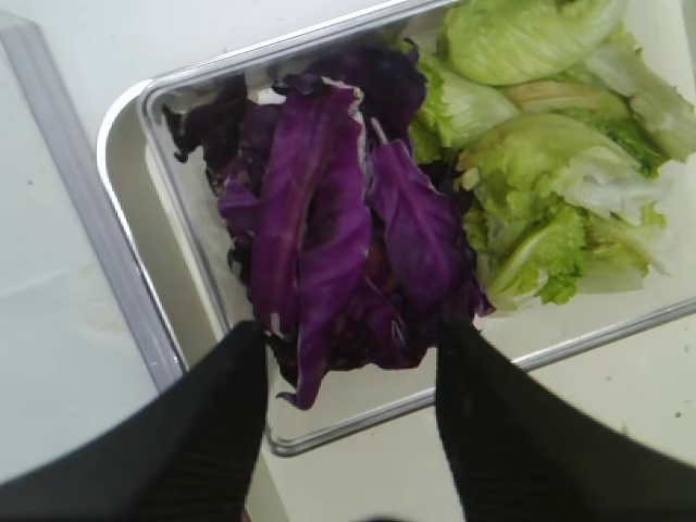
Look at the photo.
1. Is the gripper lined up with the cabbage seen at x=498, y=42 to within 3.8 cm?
No.
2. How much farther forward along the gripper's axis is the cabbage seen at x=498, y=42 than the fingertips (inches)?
Around 3.9 in forward.
